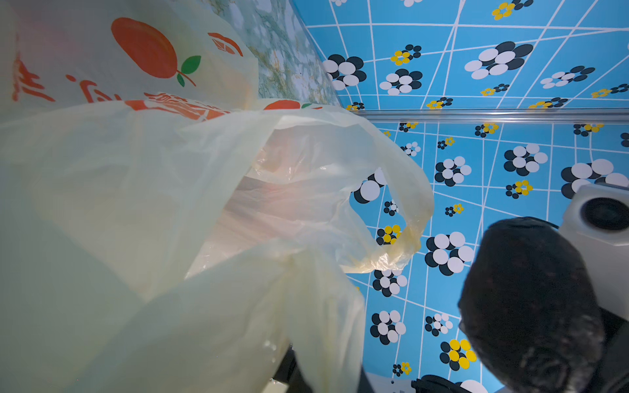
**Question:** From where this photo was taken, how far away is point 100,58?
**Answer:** 16.5 cm

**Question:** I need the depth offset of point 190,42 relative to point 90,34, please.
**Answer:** 5.0 cm

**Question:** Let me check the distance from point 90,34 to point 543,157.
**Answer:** 102.1 cm

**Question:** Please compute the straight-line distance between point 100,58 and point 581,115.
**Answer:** 109.1 cm

